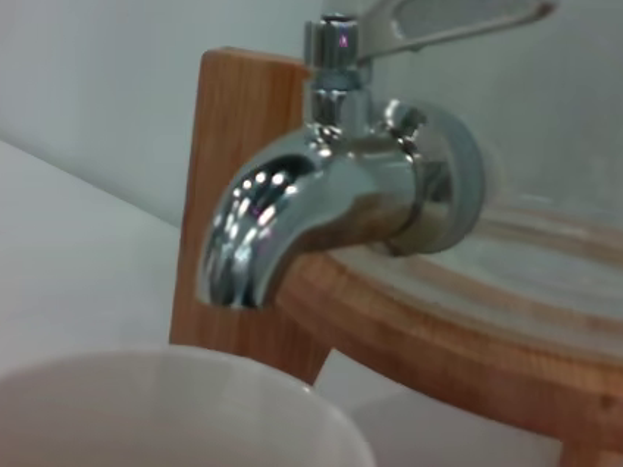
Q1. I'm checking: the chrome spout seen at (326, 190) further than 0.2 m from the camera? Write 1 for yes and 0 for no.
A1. 0

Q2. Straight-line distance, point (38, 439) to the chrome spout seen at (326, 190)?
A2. 0.075 m

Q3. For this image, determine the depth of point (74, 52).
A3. 0.587 m

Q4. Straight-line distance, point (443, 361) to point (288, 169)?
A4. 0.053 m

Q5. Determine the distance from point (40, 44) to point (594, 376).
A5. 0.519 m

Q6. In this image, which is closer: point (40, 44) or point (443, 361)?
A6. point (443, 361)

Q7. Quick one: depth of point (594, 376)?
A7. 0.178 m

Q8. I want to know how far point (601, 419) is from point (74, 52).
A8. 0.490 m

